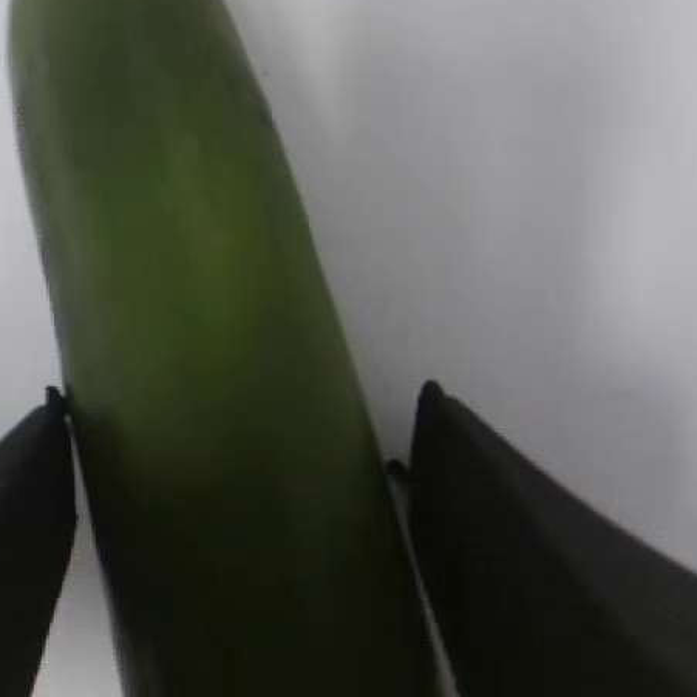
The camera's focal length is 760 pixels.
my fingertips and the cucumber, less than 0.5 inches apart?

no

